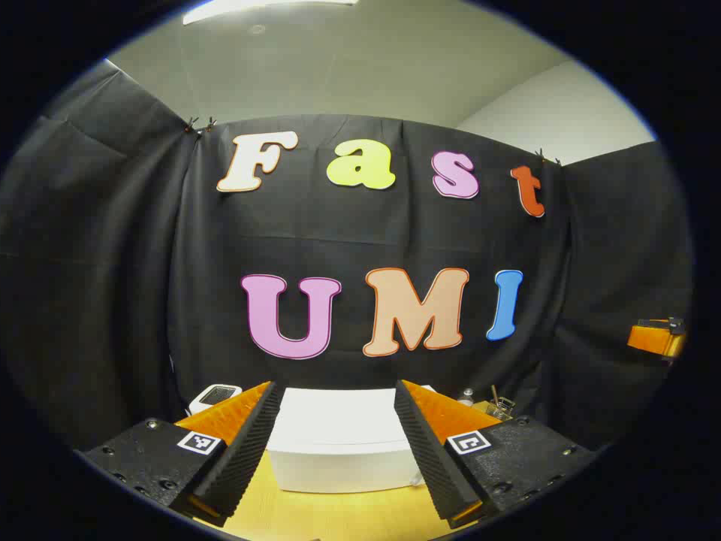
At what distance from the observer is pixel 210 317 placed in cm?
64.4

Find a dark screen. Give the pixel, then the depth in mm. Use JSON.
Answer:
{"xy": [215, 395], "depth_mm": 530}

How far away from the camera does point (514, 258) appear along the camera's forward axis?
0.756 metres

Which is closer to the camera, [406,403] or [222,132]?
[406,403]

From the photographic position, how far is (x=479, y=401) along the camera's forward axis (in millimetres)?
727

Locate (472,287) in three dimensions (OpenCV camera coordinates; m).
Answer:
(0.369, 0.061, 0.731)

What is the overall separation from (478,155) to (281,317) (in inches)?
39.42

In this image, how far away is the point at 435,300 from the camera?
0.705 metres

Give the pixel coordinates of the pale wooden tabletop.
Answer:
(322,518)

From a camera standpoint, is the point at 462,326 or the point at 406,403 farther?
the point at 462,326

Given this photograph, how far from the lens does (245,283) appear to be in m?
0.661

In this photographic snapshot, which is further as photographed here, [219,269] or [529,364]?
[529,364]

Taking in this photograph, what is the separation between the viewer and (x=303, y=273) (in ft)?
2.229

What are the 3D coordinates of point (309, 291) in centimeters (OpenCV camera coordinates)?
(-14.6, 6.7, 67.2)

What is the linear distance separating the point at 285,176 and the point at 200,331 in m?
0.650

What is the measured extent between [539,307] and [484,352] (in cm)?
31.8

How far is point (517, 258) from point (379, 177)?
0.598 m

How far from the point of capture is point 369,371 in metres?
0.676

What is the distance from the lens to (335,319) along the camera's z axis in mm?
674
